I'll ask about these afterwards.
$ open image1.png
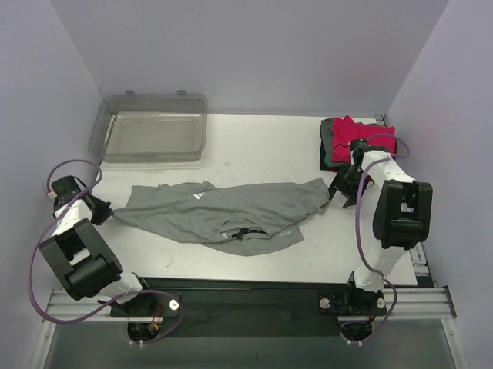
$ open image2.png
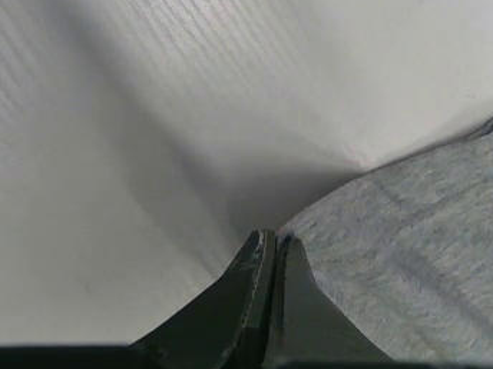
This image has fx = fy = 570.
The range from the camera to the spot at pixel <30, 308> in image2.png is 7.0 inches.
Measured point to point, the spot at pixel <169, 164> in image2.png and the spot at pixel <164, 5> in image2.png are 1.8 inches apart.
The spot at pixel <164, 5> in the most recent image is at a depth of 6.0 inches.
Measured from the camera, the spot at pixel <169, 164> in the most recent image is 6.8 inches away.
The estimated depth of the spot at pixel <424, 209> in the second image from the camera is 8.0 inches.
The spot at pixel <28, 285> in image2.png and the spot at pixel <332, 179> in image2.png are 4.0 inches apart.
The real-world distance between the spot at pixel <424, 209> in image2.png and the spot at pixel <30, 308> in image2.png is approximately 5.4 inches.
